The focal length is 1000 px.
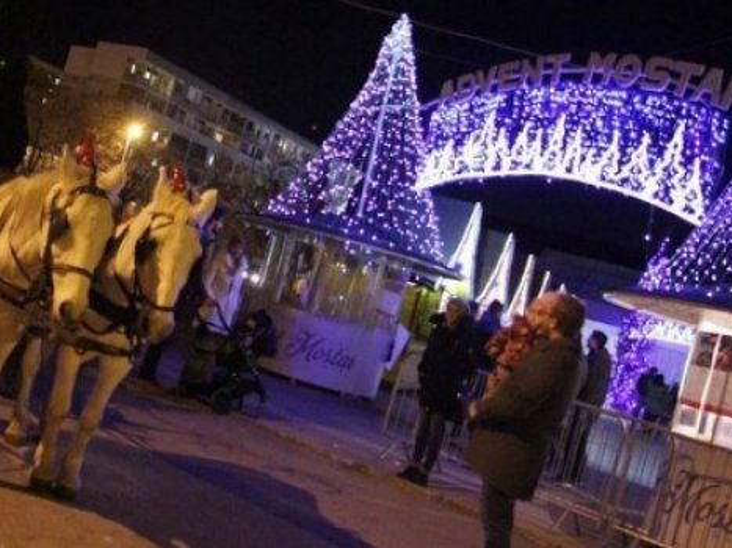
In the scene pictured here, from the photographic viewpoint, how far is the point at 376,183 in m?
20.8

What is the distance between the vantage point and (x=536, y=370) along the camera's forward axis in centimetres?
593

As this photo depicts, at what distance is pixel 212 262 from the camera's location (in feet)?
41.9

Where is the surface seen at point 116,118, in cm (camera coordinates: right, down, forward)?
(-1571, -983, 6278)

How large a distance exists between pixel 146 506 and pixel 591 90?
10800mm

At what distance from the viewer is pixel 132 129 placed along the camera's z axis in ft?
172

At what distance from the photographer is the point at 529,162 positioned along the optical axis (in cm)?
1655

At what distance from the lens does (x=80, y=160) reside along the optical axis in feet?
19.8

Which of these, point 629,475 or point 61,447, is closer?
point 61,447

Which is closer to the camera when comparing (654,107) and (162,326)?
(162,326)

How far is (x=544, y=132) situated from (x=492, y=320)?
125 inches

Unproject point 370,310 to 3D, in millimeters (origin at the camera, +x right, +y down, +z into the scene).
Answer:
(97, 772, 21065)

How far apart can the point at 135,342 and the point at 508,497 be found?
8.38 feet

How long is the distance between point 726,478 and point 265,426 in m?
5.60

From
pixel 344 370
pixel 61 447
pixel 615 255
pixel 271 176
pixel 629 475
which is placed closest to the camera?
pixel 61 447

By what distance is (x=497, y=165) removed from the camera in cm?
1714

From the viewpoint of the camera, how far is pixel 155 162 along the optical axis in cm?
6622

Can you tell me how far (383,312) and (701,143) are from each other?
27.4 feet

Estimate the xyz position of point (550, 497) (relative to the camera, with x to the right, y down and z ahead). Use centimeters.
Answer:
(208, 251, 1137)

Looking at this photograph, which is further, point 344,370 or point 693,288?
point 344,370

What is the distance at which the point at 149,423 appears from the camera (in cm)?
1055

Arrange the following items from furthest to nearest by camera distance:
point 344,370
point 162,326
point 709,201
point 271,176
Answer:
point 271,176
point 344,370
point 709,201
point 162,326

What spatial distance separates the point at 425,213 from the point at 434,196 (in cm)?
1458
